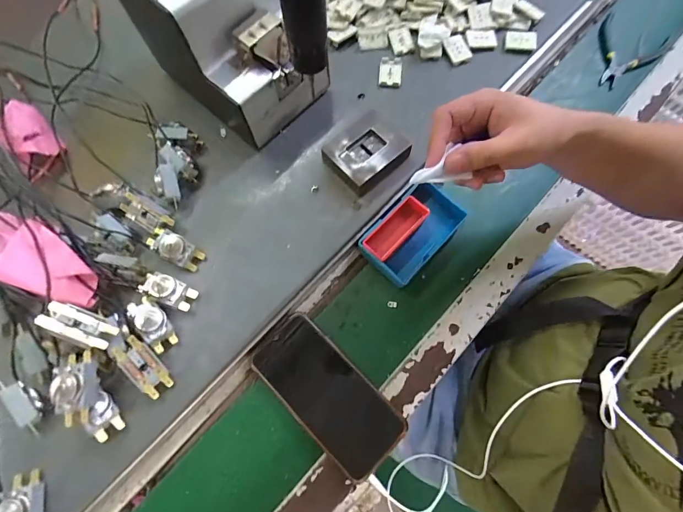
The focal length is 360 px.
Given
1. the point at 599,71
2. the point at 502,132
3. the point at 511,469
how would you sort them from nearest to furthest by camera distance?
the point at 502,132 < the point at 511,469 < the point at 599,71

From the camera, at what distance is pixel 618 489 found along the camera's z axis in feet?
0.818

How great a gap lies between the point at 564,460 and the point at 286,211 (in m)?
0.372

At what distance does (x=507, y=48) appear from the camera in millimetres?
480

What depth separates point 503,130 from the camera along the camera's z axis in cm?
27.9

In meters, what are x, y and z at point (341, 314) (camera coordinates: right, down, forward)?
(0.000, 0.065, 0.404)

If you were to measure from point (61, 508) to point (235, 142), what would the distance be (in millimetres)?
402

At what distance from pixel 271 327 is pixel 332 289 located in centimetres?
8.1

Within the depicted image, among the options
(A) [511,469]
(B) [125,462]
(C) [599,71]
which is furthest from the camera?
(C) [599,71]

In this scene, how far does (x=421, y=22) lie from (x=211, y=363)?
1.609 ft

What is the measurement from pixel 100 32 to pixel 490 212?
0.567 m

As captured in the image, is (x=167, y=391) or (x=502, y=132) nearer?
(x=502, y=132)

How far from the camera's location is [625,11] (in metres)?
0.549

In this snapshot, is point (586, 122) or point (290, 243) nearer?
point (586, 122)

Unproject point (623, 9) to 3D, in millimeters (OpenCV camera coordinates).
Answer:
(430, -376, 550)

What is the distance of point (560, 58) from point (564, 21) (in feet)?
0.158

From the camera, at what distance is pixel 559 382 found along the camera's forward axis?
34.6 centimetres

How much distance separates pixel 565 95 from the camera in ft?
1.611

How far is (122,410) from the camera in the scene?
347mm

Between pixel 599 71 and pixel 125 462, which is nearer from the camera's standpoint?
pixel 125 462

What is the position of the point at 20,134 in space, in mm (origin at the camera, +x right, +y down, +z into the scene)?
(-358, -135, 402)

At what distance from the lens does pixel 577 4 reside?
514 mm

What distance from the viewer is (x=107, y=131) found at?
0.406 m
